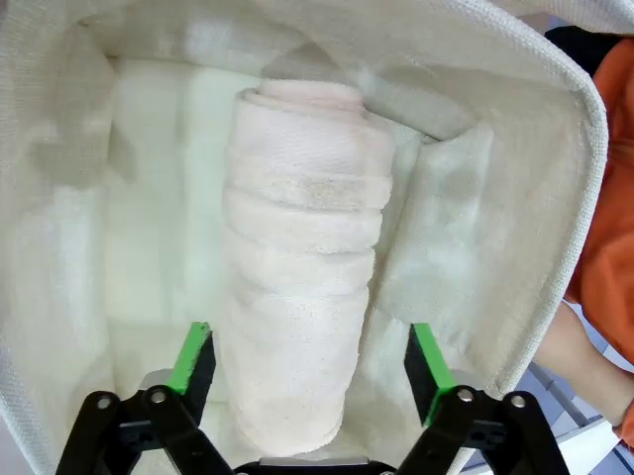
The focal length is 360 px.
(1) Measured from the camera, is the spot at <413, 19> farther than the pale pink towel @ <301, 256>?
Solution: nope
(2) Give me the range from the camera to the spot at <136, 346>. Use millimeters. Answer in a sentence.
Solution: Along the camera's viewing axis, the spot at <136, 346> is 221 millimeters out.
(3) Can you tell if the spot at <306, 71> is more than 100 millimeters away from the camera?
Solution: yep
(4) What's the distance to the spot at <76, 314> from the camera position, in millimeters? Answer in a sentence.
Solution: In this image, the depth of the spot at <76, 314> is roughly 168 millimeters.
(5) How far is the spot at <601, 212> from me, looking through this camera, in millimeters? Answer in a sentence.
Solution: The distance between the lens and the spot at <601, 212> is 295 millimeters.
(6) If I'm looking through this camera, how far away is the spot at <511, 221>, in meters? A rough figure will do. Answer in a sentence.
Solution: The spot at <511, 221> appears at a camera distance of 0.15 meters.
